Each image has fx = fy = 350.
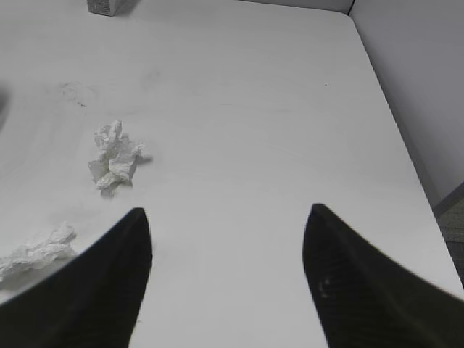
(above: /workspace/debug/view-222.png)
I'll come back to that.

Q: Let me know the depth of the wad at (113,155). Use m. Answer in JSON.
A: {"answer_m": 0.371}
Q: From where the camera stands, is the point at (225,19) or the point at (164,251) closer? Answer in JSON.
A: {"answer": "point at (164,251)"}
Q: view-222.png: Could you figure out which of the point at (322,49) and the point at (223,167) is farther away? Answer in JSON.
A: {"answer": "point at (322,49)"}
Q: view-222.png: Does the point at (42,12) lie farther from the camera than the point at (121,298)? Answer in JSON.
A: {"answer": true}
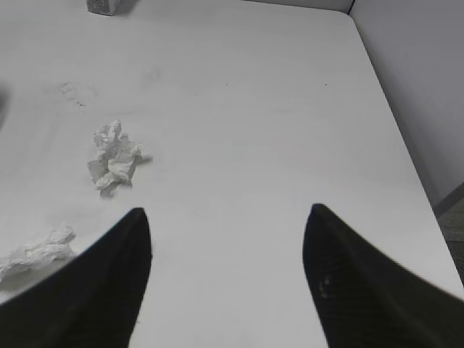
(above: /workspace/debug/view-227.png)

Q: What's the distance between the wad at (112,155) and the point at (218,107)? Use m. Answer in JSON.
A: {"answer_m": 0.147}
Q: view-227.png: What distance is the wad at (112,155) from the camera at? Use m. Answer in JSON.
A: {"answer_m": 0.365}
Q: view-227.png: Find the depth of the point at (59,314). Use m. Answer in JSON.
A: {"answer_m": 0.064}
